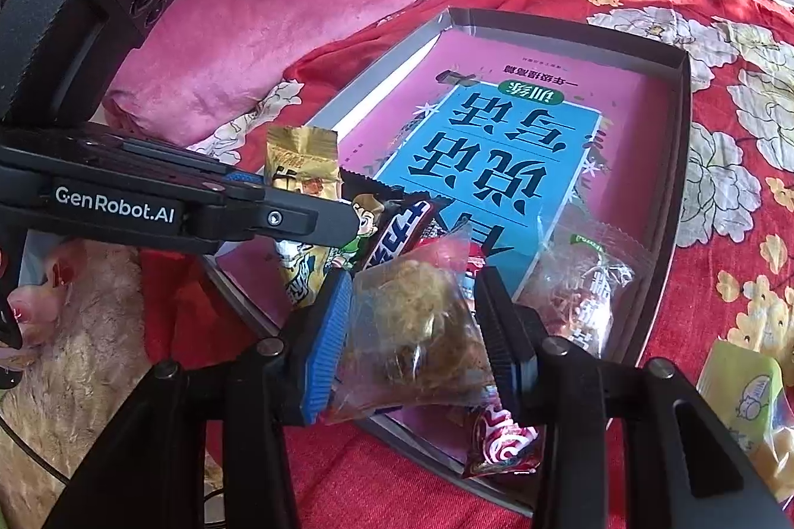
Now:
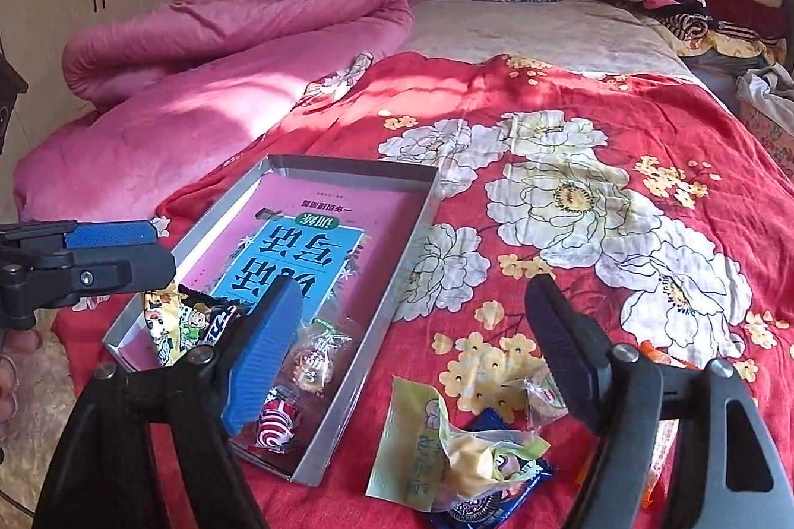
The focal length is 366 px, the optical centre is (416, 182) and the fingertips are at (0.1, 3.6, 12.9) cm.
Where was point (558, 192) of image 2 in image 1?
out of view
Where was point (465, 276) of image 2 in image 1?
[739, 195]
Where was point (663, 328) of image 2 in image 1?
out of view
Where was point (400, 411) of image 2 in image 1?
[711, 390]
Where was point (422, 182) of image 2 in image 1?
[661, 65]
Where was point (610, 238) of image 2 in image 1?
out of view
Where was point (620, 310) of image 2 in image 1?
out of view
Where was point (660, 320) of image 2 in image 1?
out of view
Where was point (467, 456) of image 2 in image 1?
out of view
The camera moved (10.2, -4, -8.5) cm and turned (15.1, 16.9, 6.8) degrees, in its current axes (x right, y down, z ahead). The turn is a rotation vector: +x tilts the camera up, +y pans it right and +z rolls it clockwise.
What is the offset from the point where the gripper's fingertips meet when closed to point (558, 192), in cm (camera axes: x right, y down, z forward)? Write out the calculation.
Match in image 1: out of view, so can't triangulate
Depth ≈ 34.6 cm
Right of the camera ≈ 14.3 cm
Down from the camera ≈ 0.9 cm
Offset = (right, down, depth) - fingertips = (14.3, 0.9, 34.6) - (0.1, 3.6, 12.9) = (14.2, -2.7, 21.7) cm
Between the fingers? no
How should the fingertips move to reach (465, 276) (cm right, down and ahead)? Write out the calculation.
Match in image 1: (739, 195)
Lens distortion: too large to triangulate
Depth ≈ 28.0 cm
Right of the camera ≈ 3.9 cm
Down from the camera ≈ 7.4 cm
Offset = (right, down, depth) - fingertips = (3.9, 7.4, 28.0) - (0.1, 3.6, 12.9) = (3.8, 3.8, 15.1) cm
Between the fingers? no
